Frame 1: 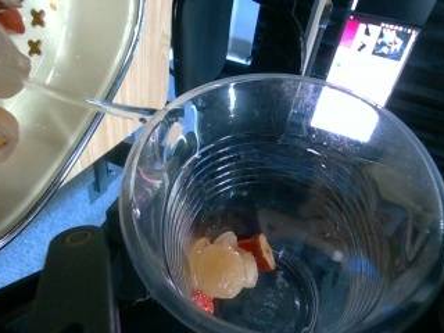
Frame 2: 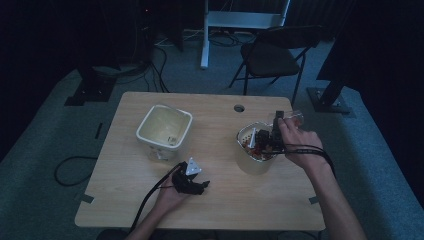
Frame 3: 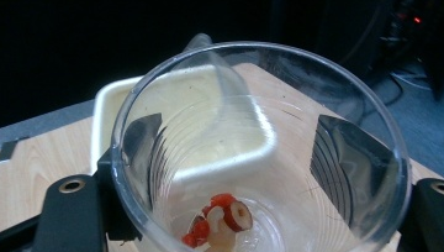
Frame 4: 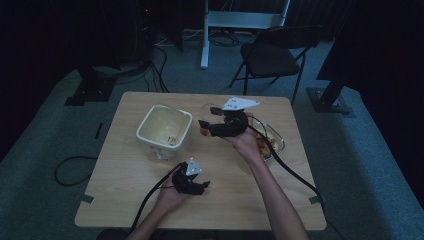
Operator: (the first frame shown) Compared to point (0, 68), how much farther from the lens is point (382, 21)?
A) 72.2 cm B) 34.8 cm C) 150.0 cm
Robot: C)
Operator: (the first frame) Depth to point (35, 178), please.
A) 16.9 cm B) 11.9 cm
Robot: B)
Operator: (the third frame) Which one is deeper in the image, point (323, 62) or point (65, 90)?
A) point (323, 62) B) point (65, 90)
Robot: B)
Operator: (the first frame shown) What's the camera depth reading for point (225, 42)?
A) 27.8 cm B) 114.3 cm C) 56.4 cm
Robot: B)
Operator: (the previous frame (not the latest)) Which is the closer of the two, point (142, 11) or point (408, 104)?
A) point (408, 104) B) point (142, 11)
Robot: B)
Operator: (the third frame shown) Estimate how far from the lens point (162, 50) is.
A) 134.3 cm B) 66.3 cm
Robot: A)
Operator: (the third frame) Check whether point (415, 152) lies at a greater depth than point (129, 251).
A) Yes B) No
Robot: A)
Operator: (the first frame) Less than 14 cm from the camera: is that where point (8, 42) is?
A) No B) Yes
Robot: B)
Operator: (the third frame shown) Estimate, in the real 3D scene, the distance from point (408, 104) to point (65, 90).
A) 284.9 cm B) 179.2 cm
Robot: B)
